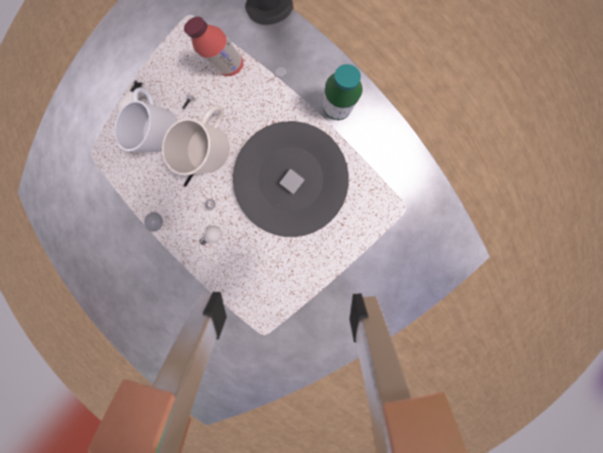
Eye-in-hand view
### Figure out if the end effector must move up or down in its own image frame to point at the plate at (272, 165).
up

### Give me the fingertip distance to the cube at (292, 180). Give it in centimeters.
about 29.2 cm

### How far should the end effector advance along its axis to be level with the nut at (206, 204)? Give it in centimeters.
about 32.1 cm

